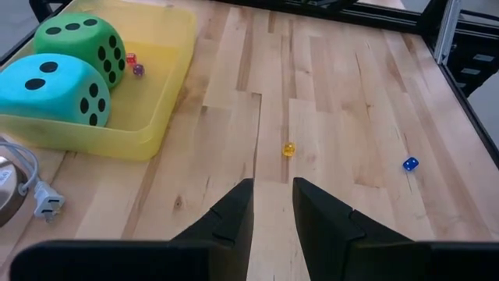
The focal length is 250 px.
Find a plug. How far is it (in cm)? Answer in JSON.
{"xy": [51, 200], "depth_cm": 24.7}
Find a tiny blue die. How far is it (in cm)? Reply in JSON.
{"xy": [411, 163], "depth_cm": 34.0}
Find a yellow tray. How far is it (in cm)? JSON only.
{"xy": [154, 27], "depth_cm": 42.1}
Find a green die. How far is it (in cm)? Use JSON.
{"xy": [75, 34], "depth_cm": 30.4}
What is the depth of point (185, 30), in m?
0.42
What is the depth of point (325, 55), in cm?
48.7
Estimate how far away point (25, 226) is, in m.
0.25
